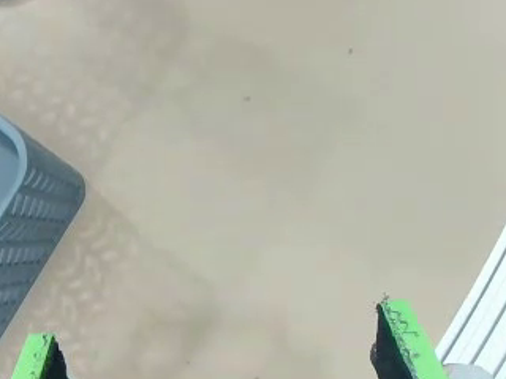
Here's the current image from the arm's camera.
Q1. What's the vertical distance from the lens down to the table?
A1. 40.0 centimeters

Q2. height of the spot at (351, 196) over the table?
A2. 0.0 centimeters

